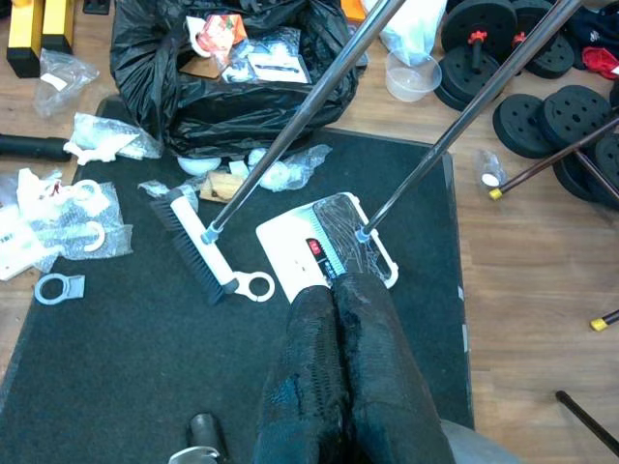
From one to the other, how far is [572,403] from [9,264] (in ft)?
3.976

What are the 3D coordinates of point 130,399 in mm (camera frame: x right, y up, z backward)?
(-345, -315, -730)

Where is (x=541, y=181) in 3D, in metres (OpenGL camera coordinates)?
(0.638, 0.142, -1.099)

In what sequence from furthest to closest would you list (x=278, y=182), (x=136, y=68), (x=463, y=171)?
1. (x=463, y=171)
2. (x=278, y=182)
3. (x=136, y=68)

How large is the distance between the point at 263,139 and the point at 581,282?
88.4cm

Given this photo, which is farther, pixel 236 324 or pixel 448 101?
pixel 448 101

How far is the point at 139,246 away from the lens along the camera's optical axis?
83.0 centimetres

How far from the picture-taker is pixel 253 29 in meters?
0.886

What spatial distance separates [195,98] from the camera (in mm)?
789

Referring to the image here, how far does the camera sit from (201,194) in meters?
0.885

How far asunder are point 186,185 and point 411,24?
0.766 meters

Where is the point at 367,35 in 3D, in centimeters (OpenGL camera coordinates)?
(5.7, 21.1, -42.0)

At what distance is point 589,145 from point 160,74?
1.090 meters

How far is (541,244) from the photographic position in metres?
1.027

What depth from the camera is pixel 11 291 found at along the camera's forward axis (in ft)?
2.515

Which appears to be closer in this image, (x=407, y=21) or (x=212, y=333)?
(x=212, y=333)

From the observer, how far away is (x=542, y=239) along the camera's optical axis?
40.69 inches

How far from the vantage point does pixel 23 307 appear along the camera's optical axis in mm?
759

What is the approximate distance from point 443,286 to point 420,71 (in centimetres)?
64.2

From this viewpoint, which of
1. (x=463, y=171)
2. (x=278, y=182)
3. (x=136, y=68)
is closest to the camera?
(x=136, y=68)

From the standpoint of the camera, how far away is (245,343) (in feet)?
2.619

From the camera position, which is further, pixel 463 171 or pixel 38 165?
pixel 463 171

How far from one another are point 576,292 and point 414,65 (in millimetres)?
762
